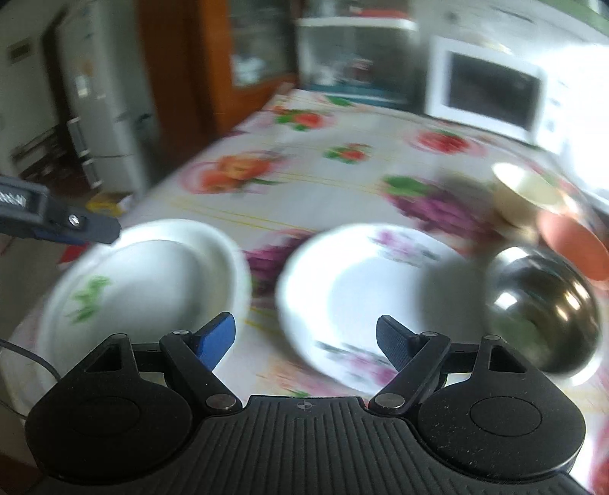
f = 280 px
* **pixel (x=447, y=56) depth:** 54 cm
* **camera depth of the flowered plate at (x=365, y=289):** 25 cm
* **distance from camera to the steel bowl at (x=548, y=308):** 19 cm
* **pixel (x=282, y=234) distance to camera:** 32 cm
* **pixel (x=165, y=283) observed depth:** 27 cm
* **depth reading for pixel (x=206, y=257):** 26 cm
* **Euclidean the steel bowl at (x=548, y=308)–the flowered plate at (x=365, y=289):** 18 cm
